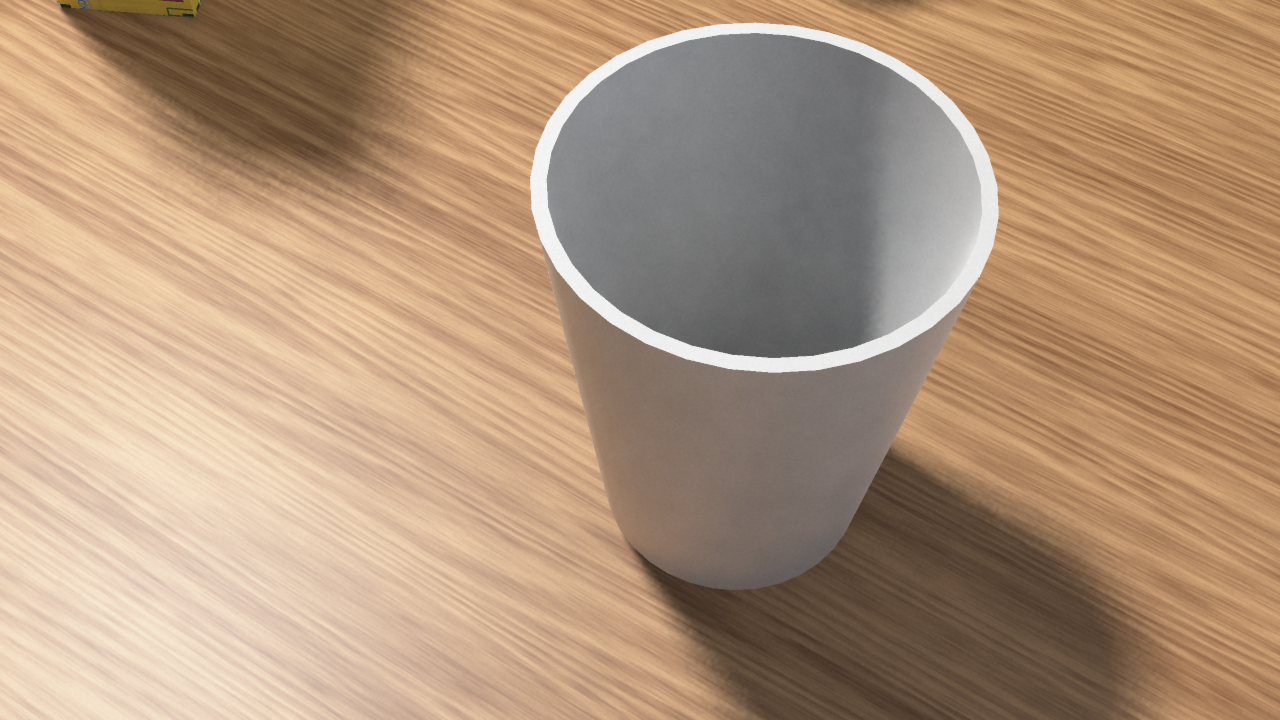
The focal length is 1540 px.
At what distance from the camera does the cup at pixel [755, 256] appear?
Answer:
35.0 centimeters
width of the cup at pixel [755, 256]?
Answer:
8.2 centimeters
